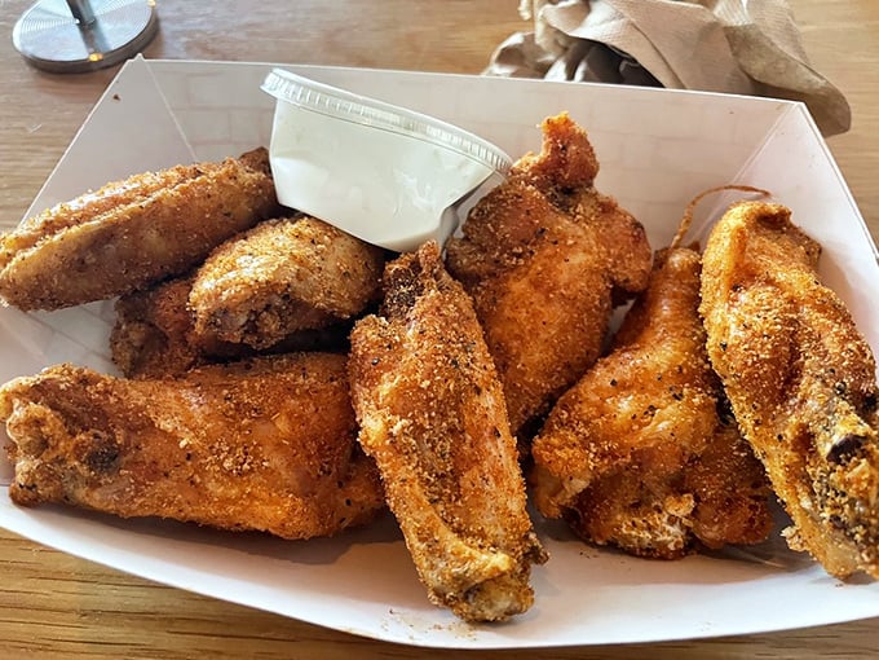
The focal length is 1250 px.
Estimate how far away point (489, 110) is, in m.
0.371
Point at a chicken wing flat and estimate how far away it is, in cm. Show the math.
Position in the image: (445, 441)
Opposite edges: (396, 260), (491, 620)
Size in the image = √((491 − 396)² + (620 − 260)²) = 372 px
Actual size ≈ 8.6 cm
Depth = focal length × actual size ÷ size in the image = 1250 × 8.6 ÷ 372 = 28.9 cm
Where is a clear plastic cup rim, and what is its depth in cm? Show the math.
Position in the image: (380, 118)
Opposite edges: (266, 79), (512, 162)
Size in the image = √((512 − 266)² + (162 − 79)²) = 260 px
Actual size ≈ 6.8 cm
Depth = focal length × actual size ÷ size in the image = 1250 × 6.8 ÷ 260 = 32.7 cm
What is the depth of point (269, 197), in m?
0.345
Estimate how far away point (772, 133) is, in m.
0.361
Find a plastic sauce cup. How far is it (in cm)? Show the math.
Position in the image: (374, 165)
Opposite edges: (273, 128), (472, 196)
Size in the image = √((472 − 273)² + (196 − 128)²) = 210 px
Actual size ≈ 5.5 cm
Depth = focal length × actual size ÷ size in the image = 1250 × 5.5 ÷ 210 = 32.7 cm
